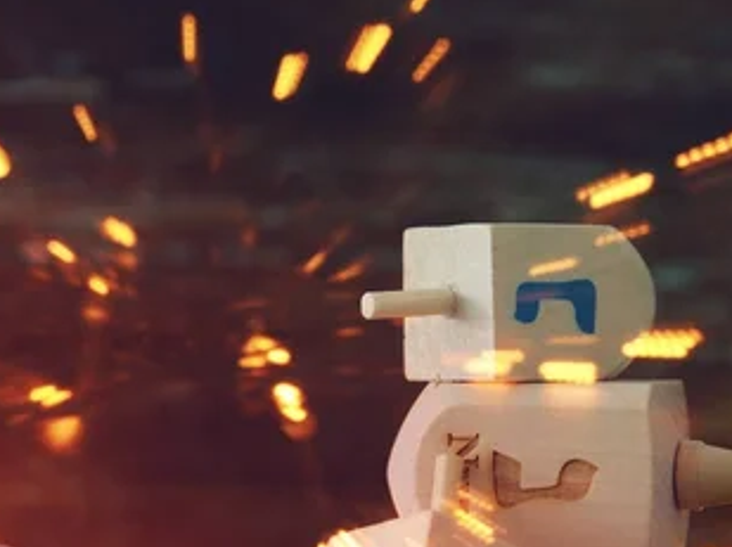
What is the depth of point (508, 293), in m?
0.478
